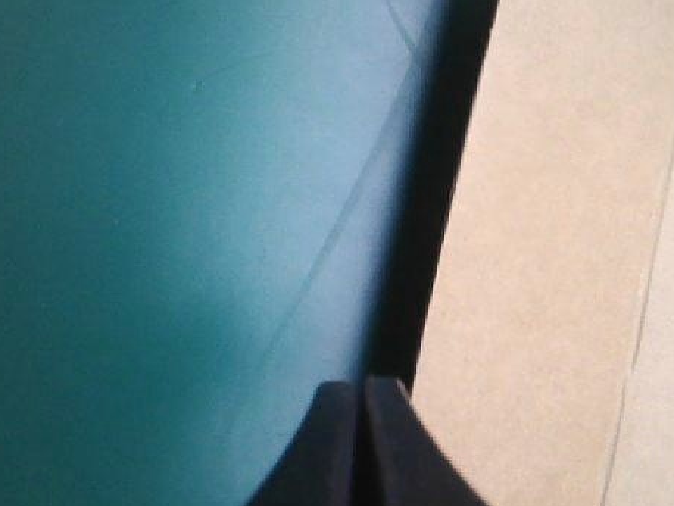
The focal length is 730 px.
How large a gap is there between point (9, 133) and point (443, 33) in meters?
0.140

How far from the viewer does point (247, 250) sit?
23.1 cm

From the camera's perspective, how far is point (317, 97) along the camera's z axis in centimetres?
23.4

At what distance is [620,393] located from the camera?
0.887ft

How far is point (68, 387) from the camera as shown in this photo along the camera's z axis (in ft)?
0.721

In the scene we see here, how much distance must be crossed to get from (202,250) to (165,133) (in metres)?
0.038

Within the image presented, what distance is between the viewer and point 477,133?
0.817 ft

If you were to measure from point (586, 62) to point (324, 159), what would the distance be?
102 mm

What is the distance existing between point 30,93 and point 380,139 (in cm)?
10.7

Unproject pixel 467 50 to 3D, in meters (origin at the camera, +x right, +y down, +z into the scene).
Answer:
(0.044, -0.069, 0.247)

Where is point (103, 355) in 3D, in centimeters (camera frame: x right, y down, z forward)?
(-7.0, 3.1, 22.2)

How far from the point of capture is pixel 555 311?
262mm

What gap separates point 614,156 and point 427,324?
93mm

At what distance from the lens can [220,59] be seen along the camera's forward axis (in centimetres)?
22.7

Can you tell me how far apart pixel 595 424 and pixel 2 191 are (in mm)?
215

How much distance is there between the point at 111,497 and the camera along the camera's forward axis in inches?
8.81

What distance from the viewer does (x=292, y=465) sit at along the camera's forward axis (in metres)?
0.089

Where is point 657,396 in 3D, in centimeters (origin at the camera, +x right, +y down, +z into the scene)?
(12.1, 5.4, 27.5)
